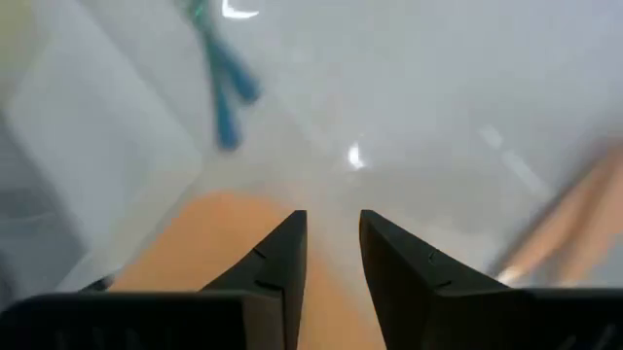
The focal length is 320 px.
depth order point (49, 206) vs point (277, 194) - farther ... Point (49, 206).
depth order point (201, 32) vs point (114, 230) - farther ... Point (114, 230).
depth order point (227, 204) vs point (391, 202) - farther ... Point (227, 204).
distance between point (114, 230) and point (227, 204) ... 5.3 in.
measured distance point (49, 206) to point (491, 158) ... 16.9 in.
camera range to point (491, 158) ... 8.1 in.
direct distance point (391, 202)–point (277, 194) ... 3.5 in.
